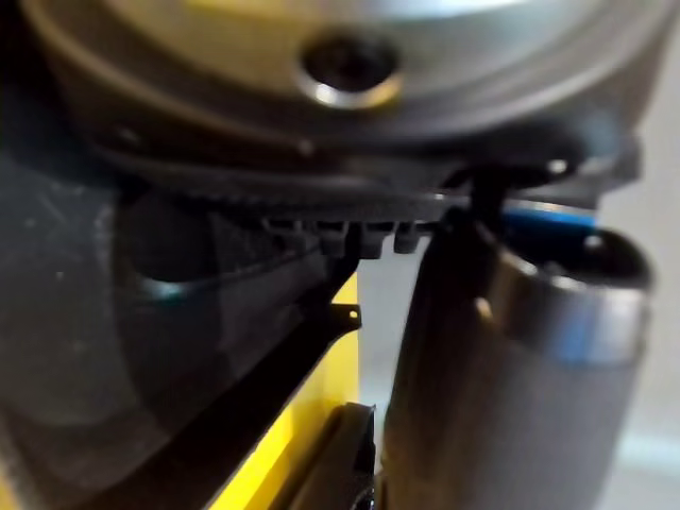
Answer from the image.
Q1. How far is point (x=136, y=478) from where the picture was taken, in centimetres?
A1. 8.5cm

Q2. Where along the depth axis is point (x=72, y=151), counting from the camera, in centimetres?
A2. 6.9cm

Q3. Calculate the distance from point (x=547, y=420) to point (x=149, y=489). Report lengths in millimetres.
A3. 96mm

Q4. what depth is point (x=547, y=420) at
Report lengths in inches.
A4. 2.0in

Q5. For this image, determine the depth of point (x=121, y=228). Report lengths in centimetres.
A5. 8.3cm

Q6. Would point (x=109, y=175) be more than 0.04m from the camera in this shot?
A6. yes

